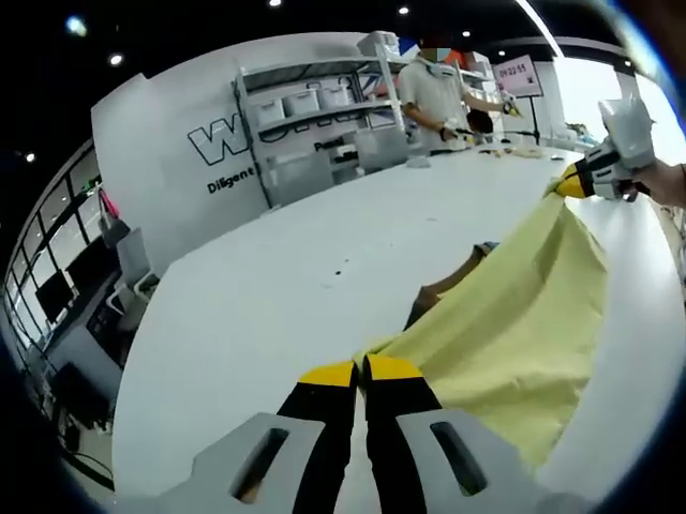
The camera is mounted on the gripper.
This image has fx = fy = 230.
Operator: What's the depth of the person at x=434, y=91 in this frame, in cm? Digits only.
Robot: 102.8
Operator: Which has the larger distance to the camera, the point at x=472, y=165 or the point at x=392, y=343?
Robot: point at x=472, y=165
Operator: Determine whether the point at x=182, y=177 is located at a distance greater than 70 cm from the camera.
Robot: Yes.
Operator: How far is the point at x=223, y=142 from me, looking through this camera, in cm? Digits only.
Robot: 191.9
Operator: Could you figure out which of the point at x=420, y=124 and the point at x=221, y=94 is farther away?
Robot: point at x=221, y=94
